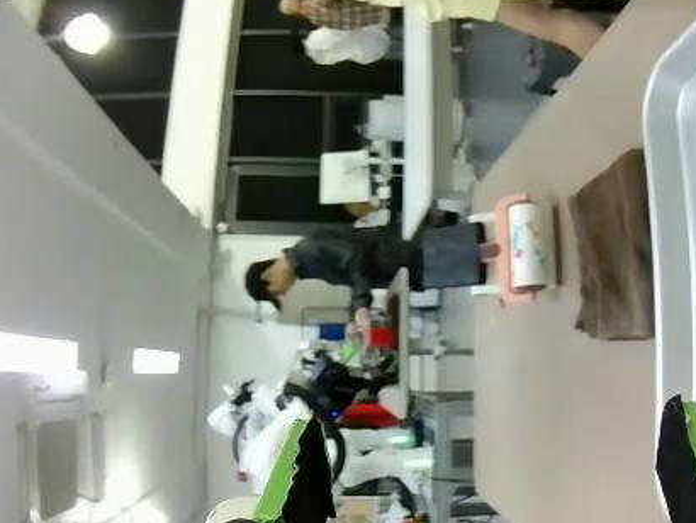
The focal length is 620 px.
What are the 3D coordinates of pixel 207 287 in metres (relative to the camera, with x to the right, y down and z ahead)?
(-1.446, 0.275, 6.283)

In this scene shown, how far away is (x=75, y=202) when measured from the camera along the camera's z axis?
3.330m

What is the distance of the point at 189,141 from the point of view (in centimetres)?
621.3

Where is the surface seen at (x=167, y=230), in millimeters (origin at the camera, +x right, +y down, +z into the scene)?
(-1540, -261, 5122)

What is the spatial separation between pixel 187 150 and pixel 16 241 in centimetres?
372.7

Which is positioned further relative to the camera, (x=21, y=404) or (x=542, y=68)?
(x=21, y=404)

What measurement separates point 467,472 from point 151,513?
2886 millimetres

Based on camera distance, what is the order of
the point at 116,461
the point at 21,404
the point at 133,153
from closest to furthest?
the point at 21,404 → the point at 116,461 → the point at 133,153

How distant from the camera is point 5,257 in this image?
255.5 cm

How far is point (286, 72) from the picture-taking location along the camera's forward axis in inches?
253.89

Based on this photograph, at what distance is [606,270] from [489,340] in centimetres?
52.4

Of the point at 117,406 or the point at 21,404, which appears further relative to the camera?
the point at 117,406

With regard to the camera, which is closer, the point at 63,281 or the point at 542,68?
the point at 542,68

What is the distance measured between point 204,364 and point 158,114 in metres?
2.590

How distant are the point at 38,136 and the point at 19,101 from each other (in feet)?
0.813

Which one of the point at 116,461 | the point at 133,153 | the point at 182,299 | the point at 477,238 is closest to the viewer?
the point at 477,238

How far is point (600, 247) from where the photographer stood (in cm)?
58.2

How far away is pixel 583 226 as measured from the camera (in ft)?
2.051

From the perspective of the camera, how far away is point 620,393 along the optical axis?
0.546 metres

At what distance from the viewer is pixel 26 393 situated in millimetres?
2668

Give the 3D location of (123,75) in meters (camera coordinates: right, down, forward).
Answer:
(-2.377, -1.935, 6.031)

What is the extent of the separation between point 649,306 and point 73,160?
343.3 centimetres

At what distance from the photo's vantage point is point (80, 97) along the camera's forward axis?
3.364 m
